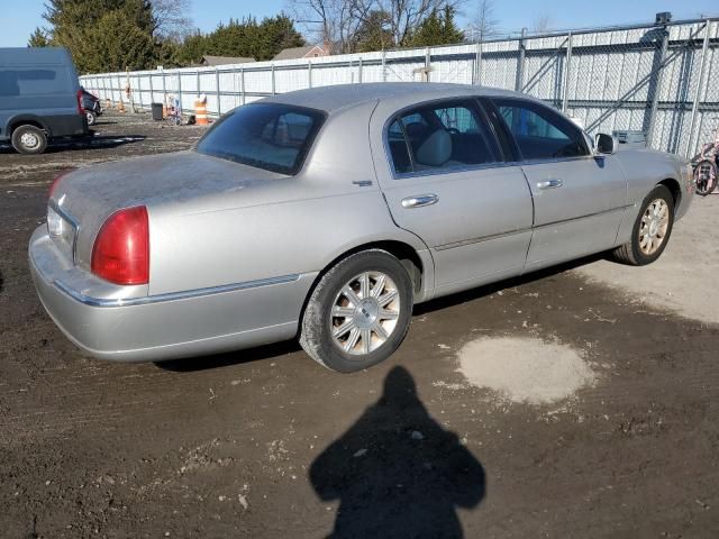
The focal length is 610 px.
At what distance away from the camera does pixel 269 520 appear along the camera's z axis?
97.5 inches

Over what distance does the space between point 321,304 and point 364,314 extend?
0.36 metres

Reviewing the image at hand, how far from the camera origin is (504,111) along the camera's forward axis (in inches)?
170

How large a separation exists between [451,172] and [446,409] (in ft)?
4.91

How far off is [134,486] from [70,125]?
15129 mm

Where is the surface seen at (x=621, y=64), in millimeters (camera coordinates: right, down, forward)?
(4999, -3907, 11617)

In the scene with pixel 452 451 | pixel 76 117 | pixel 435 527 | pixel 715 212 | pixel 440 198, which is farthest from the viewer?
pixel 76 117

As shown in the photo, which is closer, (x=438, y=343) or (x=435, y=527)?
(x=435, y=527)

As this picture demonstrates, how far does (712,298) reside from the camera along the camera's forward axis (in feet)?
16.2

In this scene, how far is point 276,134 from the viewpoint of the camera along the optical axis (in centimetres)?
384

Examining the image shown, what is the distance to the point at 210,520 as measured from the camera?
248cm

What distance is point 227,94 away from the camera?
2598 cm

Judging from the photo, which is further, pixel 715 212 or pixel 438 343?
pixel 715 212

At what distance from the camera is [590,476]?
2.72 meters

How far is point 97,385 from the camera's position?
357 centimetres

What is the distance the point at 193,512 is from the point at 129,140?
18839mm

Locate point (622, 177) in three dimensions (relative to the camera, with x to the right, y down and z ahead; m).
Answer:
(2.13, -0.74, 4.93)

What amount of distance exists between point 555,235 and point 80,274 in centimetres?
320

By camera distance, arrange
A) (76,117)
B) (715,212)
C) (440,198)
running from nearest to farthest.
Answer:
(440,198) < (715,212) < (76,117)

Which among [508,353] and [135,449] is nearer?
[135,449]

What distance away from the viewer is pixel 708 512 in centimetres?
250

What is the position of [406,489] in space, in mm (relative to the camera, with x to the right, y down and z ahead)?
(203, 956, 2652)

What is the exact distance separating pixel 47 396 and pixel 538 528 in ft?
8.84
